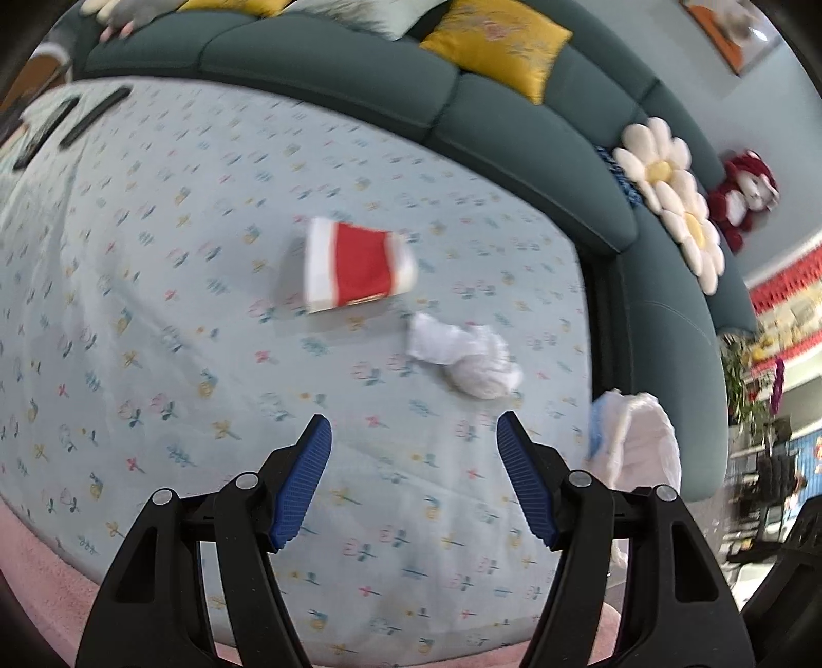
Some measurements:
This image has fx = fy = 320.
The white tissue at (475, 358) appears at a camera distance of 26 cm.
